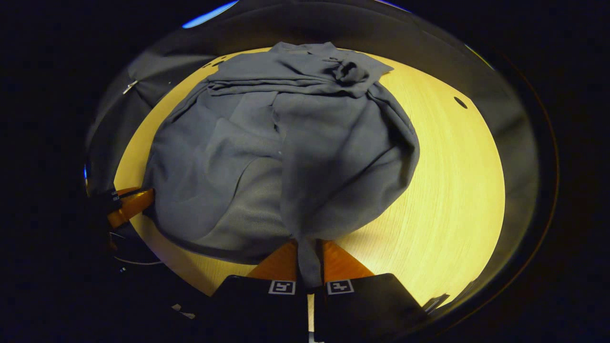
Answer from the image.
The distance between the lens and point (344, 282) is 0.06 meters.
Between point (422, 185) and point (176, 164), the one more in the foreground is point (422, 185).
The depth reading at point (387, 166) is 0.16 meters.
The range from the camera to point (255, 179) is 0.17 meters.
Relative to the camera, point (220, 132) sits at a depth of 0.15 meters.
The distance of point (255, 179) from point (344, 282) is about 0.14 meters.
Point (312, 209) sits 0.15 meters from the camera.
